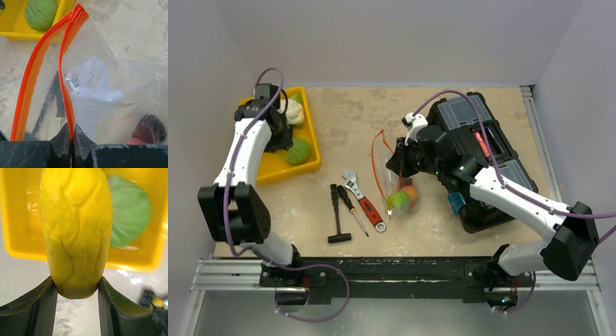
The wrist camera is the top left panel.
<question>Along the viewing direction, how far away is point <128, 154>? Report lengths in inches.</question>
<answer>1.3 in</answer>
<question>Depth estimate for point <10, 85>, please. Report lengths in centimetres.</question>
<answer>48.1 cm</answer>
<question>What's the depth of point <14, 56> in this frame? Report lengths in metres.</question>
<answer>0.506 m</answer>
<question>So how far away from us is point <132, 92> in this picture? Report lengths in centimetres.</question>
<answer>34.4 cm</answer>
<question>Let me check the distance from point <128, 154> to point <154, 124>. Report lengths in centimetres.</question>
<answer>30.8 cm</answer>
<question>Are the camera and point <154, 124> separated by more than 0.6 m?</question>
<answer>no</answer>
